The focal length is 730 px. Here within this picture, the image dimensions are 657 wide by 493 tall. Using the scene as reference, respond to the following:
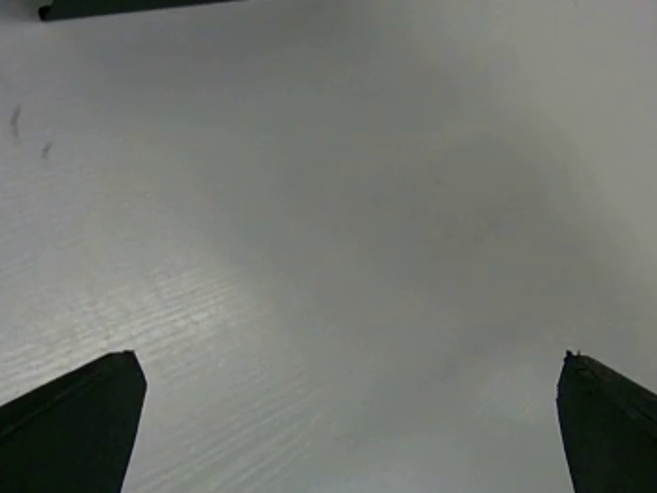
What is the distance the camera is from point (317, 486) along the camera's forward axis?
354 mm

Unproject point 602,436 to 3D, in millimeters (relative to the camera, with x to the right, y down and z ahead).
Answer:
(46, 32, 117)

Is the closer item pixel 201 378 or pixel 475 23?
pixel 201 378

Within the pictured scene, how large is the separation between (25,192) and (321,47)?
19.2 cm

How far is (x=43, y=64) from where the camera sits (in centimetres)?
33.2

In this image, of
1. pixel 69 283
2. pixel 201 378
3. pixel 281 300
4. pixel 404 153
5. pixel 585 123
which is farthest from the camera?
pixel 585 123

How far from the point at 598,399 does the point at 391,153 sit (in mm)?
331

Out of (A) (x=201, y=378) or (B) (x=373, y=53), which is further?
(B) (x=373, y=53)

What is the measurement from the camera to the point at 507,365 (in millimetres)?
453

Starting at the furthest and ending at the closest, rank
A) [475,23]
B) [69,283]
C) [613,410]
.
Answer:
1. [475,23]
2. [69,283]
3. [613,410]

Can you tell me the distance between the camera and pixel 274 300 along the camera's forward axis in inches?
14.48

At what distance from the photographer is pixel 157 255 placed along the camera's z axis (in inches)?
13.32

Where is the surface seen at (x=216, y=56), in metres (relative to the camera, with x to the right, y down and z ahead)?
(-0.057, -0.098, 0.385)

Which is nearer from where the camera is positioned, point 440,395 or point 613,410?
point 613,410

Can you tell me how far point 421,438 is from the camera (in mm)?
399

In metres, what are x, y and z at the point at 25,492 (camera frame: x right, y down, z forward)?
(-0.043, 0.035, 0.105)

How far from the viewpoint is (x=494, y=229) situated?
1.566ft

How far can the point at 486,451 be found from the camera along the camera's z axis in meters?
0.424

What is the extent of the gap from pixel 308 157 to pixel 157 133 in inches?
3.35

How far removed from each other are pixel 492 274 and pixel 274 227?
16.1cm

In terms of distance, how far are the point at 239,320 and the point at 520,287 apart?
0.694ft

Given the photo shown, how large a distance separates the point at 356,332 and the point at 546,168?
8.82 inches

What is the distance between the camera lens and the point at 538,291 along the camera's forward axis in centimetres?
48.9
